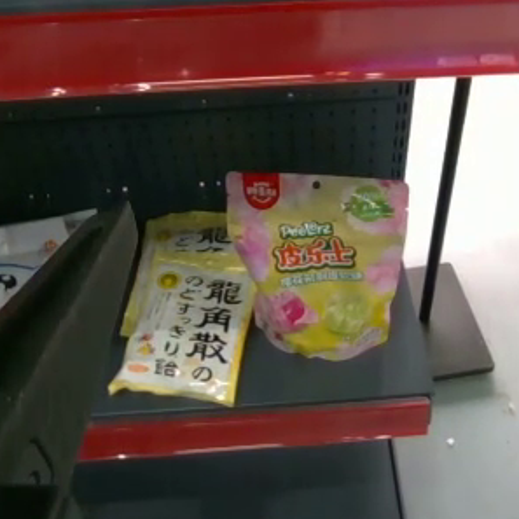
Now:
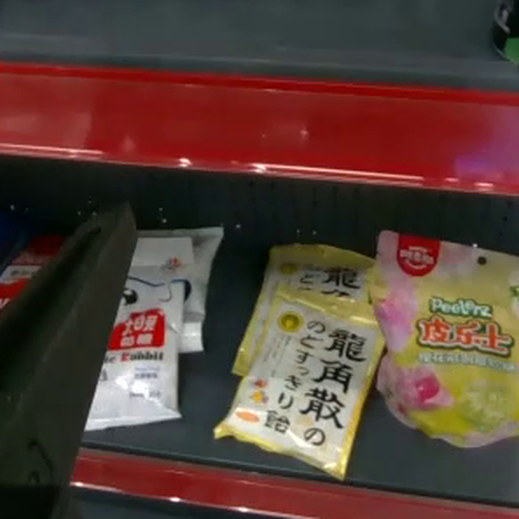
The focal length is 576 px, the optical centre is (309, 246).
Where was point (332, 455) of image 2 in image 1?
[221, 388]
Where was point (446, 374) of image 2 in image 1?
[307, 294]
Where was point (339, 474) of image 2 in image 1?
[229, 402]
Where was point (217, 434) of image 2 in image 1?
[111, 390]
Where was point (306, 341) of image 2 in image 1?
[186, 294]
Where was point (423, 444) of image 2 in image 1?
[302, 364]
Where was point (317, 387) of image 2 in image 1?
[199, 331]
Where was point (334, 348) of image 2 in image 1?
[213, 296]
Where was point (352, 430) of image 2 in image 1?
[236, 363]
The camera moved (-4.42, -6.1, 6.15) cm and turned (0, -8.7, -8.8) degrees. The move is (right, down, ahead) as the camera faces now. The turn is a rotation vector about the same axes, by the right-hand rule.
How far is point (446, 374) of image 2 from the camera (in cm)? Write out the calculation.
In image 1: (307, 294)
Lens distortion: small
Without the rotation = (307, 294) rotated by (0, 8.7, 8.8) degrees = (387, 300)
Disparity in y = 300 − 374 = -74 px
Pixels from centre = 300 − 246 = 54 px
Depth = (focal length × move down − pixels from centre × move ahead) ÷ disparity = (576 × (-6.1) − 54 × 6.15) ÷ (-74) = (-3513.6 − 332.1) ÷ (-74) = -3845.7 ÷ (-74) = 52.0 cm
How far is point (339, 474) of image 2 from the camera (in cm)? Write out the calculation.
In image 1: (229, 402)
Lens distortion: small
Without the rotation = (229, 402) rotated by (0, 8.7, 8.8) degrees = (294, 393)
Disparity in y = 393 − 474 = -81 px
Pixels from centre = 393 − 246 = 147 px
Depth = (focal length × move down − pixels from centre × move ahead) ÷ disparity = (576 × (-6.1) − 147 × 6.15) ÷ (-81) = (-3513.6 − 904.05) ÷ (-81) = -4417.65 ÷ (-81) = 54.5 cm
